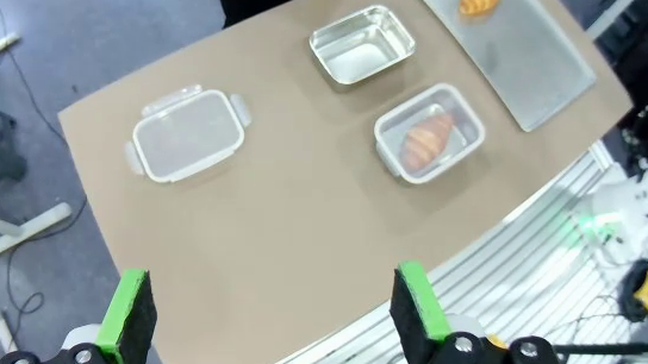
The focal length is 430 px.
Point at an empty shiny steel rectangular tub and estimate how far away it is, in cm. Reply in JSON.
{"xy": [360, 49], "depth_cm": 83.7}
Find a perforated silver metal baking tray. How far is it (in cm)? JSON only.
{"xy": [541, 74], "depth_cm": 82.8}
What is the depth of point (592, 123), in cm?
79.3
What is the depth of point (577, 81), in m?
0.826
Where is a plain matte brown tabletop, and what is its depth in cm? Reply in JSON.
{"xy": [287, 223], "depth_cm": 72.2}
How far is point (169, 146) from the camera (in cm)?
75.9
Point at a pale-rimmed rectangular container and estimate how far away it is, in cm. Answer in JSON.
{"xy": [387, 137], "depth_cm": 77.1}
